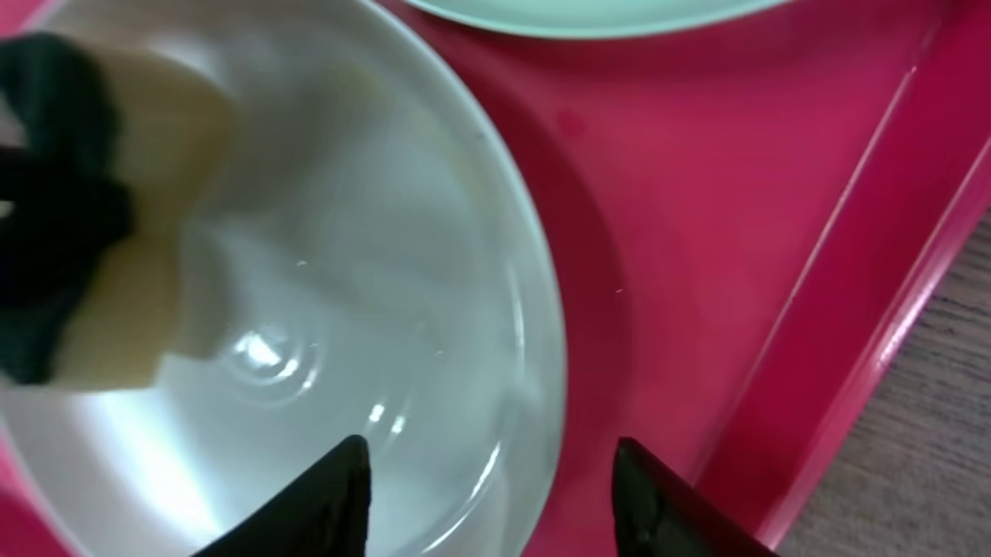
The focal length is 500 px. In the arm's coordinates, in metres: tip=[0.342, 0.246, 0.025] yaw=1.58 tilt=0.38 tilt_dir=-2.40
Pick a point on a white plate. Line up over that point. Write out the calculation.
White plate: pixel (366, 249)
Spot straight below the gripper: (517, 409)
Error right in the picture ≈ -0.041 m
Error up in the picture ≈ 0.036 m
Picture right, in the arm's axes = (cos(yaw), sin(yaw)) = (cos(1.58), sin(1.58)) = (-0.009, 1.000)
Picture up, in the arm's axes = (-sin(yaw), cos(yaw)) = (-1.000, -0.009)
Move = error right × picture right + error up × picture up = -0.041 × (-0.009, 1.000) + 0.036 × (-1.000, -0.009) = (-0.036, -0.041) m
New position = tip + move = (0.342, 0.246) + (-0.036, -0.041) = (0.306, 0.205) m
Length of the move = √((-0.036)² + (-0.041)²) = 0.055 m
Lined up before the move (within 0.02 m)? 0.055 ≥ 0.02, so no
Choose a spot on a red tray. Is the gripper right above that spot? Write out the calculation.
Red tray: pixel (751, 152)
Spot straight below the gripper: (517, 409)
Error right in the picture ≈ 0.047 m
Error up in the picture ≈ 0.059 m
Picture right, in the arm's axes = (cos(yaw), sin(yaw)) = (cos(1.58), sin(1.58)) = (-0.009, 1.000)
Picture up, in the arm's axes = (-sin(yaw), cos(yaw)) = (-1.000, -0.009)
Move = error right × picture right + error up × picture up = 0.047 × (-0.009, 1.000) + 0.059 × (-1.000, -0.009) = (-0.059, 0.046) m
New position = tip + move = (0.342, 0.246) + (-0.059, 0.046) = (0.283, 0.292) m
Length of the move = √((-0.059)² + 0.046²) = 0.075 m
Lined up (within 0.02 m)? 0.075 ≥ 0.02, so no
